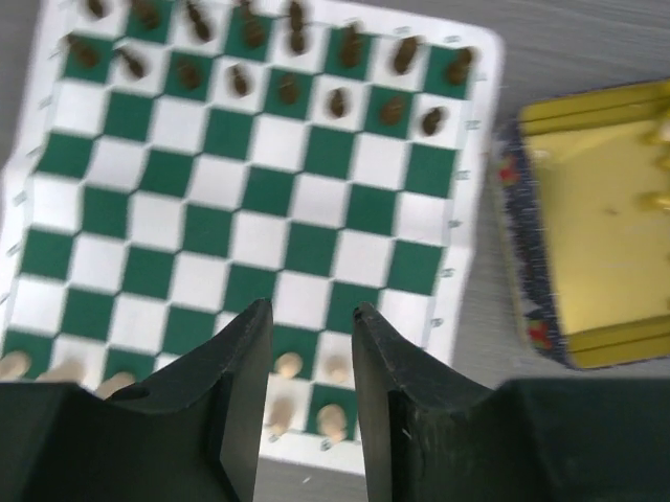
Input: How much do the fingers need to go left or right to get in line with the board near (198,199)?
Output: left 8.2cm
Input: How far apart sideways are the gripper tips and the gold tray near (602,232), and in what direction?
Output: right 21.0cm
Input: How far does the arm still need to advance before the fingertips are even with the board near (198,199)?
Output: 15.7cm
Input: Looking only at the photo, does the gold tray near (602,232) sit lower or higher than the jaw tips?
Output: higher
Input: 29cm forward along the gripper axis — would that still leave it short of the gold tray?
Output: no
